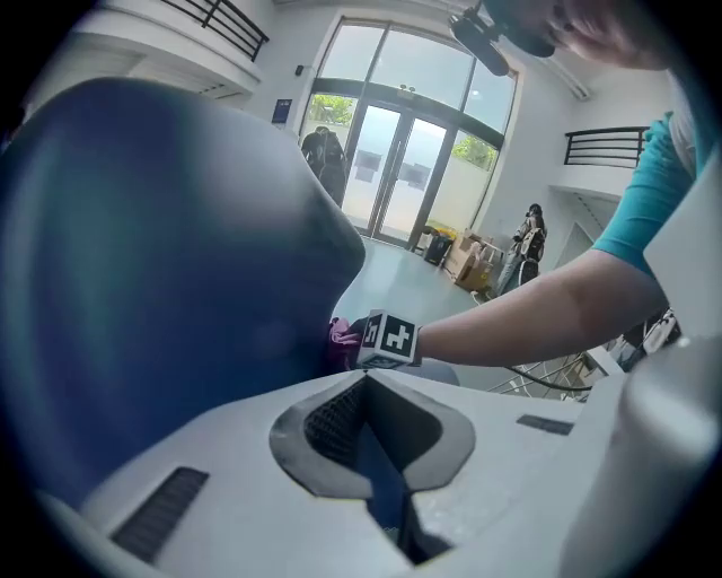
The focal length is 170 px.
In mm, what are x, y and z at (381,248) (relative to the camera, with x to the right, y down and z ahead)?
(322, -621, 2813)

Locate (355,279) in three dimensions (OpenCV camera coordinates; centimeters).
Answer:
(-6.9, -6.4, 171.2)

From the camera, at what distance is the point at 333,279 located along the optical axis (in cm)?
28.7

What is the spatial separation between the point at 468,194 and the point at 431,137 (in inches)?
47.78

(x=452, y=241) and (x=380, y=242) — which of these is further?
(x=380, y=242)

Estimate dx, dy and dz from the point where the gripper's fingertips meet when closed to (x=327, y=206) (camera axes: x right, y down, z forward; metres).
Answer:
(-0.060, -0.172, 0.126)

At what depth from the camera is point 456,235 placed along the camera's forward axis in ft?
8.68

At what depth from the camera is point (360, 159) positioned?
2574mm

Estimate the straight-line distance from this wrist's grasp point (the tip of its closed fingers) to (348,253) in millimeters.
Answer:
221

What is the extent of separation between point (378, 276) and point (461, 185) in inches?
94.62

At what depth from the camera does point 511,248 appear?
7.361ft

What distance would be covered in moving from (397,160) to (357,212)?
46.31 inches

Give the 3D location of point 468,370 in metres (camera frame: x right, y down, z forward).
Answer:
(0.739, 0.595, 1.003)

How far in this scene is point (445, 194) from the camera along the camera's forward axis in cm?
266.4

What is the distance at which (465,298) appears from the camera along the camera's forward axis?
2036 mm

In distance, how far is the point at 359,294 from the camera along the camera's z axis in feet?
4.96

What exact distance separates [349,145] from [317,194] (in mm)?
3230

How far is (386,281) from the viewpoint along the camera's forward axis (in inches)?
72.76

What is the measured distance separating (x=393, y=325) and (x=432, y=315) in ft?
4.66

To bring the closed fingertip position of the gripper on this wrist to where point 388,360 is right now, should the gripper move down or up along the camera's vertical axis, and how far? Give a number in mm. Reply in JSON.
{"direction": "down", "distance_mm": 54}

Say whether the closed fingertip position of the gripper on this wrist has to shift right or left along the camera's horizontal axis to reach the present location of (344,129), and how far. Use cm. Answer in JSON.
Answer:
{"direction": "left", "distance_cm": 32.3}

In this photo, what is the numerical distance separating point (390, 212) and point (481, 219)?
1.64 meters

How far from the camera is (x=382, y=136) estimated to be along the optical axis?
2339mm
